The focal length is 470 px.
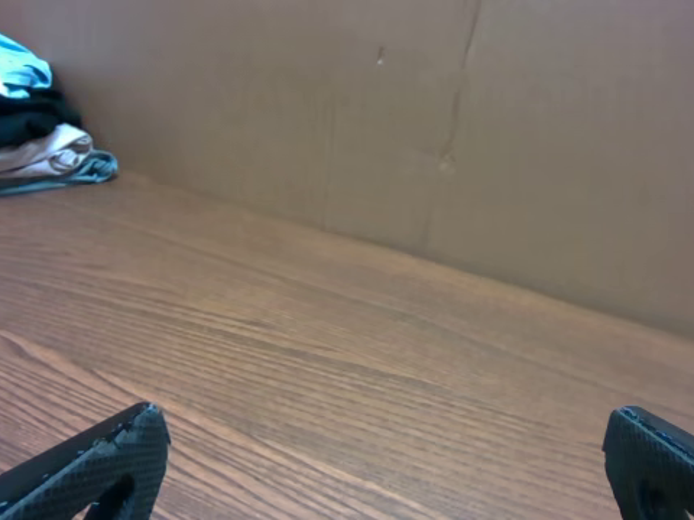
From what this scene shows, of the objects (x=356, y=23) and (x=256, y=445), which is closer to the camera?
(x=256, y=445)

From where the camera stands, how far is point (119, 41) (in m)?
0.674

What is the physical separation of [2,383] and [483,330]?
41.7cm

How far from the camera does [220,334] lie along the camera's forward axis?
428 millimetres

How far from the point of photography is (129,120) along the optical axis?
2.384 ft

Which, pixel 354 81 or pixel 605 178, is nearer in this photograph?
pixel 605 178

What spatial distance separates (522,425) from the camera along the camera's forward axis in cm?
37.5

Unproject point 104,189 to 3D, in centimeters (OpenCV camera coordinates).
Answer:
(-33.9, -9.9, 68.6)

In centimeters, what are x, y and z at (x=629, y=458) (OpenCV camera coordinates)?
(5.2, 3.7, 8.2)

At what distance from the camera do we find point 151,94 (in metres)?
0.692

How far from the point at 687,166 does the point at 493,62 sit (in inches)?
9.84

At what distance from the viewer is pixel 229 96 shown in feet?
2.131

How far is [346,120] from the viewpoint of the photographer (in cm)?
60.6

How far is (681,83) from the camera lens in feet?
1.538

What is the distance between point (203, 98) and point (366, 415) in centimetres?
50.4

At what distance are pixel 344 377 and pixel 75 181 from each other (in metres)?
0.514

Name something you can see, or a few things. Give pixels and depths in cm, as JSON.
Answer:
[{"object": "brown cardboard wall", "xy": [534, 159], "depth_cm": 55.1}]

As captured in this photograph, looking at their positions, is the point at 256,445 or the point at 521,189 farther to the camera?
the point at 521,189
